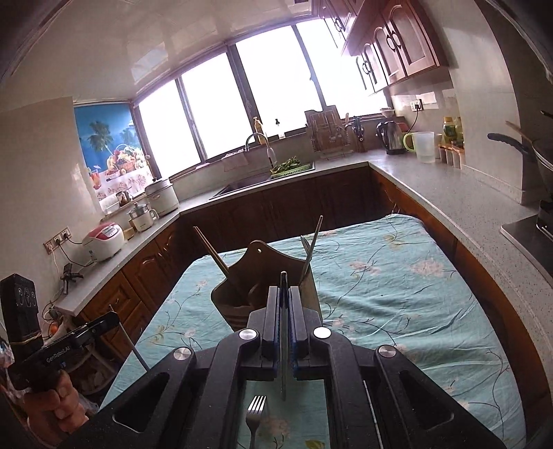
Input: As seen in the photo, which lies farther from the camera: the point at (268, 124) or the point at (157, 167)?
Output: the point at (157, 167)
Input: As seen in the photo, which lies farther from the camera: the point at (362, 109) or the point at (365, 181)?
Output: the point at (362, 109)
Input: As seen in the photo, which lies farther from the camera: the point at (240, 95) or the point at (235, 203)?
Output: the point at (240, 95)
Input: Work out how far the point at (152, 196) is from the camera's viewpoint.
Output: 1.52 m
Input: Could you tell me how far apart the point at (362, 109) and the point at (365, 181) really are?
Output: 0.92 m
